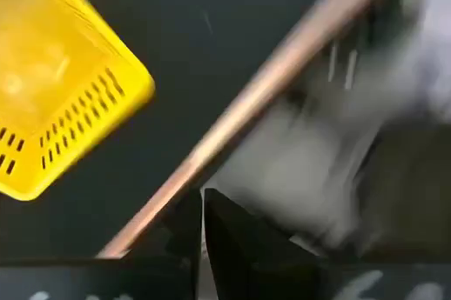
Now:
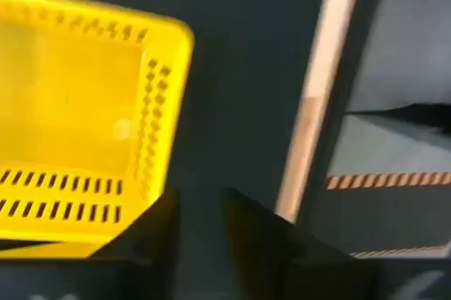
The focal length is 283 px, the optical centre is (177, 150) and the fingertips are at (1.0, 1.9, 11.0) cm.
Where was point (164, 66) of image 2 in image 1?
[120, 87]
